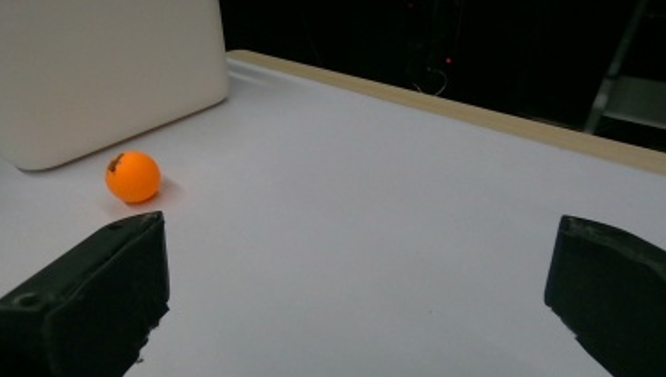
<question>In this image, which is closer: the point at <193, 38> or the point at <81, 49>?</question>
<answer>the point at <81, 49></answer>
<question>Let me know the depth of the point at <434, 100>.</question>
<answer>19.6 in</answer>
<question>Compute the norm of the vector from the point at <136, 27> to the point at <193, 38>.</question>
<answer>2.4 in</answer>
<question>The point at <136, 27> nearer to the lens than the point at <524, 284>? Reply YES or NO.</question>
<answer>NO</answer>
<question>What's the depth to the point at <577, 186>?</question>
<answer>12.2 in</answer>
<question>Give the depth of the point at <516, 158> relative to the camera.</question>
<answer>13.7 in</answer>
